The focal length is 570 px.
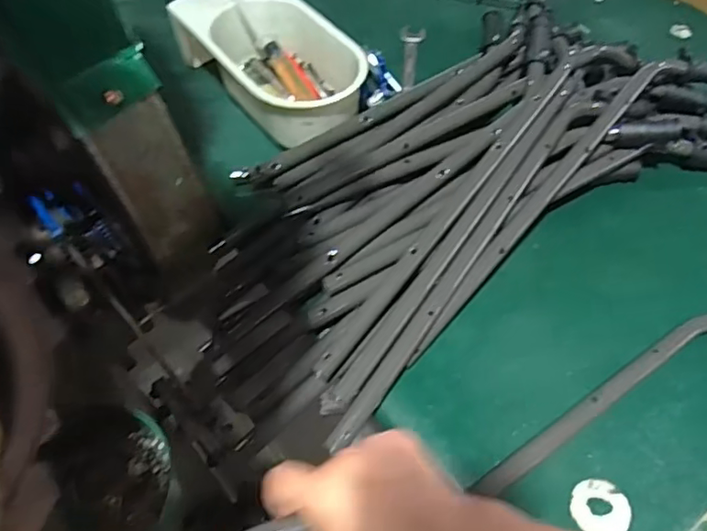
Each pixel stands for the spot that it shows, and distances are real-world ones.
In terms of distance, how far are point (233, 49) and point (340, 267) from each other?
395mm

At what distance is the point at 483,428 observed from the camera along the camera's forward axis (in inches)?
19.88

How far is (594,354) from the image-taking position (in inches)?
20.98

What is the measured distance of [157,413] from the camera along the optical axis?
0.965 metres

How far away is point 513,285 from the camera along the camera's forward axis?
574mm

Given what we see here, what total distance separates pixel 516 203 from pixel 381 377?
0.231 m

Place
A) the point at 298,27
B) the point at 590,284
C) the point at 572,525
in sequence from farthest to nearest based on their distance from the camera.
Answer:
1. the point at 298,27
2. the point at 590,284
3. the point at 572,525

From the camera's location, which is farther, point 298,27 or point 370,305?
point 298,27

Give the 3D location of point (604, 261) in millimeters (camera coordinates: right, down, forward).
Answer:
(274, -4, 609)

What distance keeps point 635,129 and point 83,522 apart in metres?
0.683

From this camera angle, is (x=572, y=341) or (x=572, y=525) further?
(x=572, y=341)

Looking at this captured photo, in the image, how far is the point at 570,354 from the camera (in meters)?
0.533

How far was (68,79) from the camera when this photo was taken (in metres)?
0.456

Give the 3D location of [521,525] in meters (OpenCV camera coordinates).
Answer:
(0.094, 0.145, 0.315)

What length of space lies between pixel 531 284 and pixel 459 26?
51.9 centimetres

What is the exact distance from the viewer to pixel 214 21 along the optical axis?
2.454ft

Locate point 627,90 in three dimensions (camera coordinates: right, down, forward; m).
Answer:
(0.316, -0.201, 0.643)

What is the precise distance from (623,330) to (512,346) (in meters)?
0.116

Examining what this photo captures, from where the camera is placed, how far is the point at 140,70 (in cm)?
49.5

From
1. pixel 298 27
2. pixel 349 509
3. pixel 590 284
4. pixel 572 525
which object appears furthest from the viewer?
pixel 298 27

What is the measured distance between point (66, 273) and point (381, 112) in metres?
0.427

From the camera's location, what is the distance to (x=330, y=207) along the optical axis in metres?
0.632
